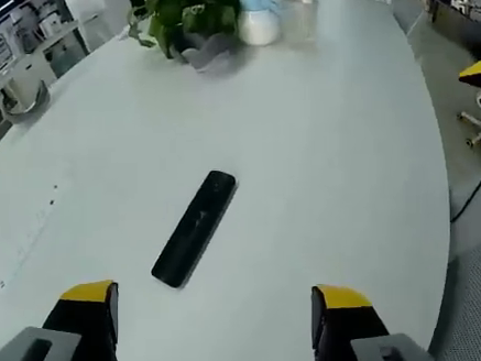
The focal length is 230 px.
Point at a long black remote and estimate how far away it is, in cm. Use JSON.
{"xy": [181, 253], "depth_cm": 24.4}
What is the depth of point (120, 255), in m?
0.265
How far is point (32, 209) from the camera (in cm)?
34.3
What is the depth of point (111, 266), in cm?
25.8
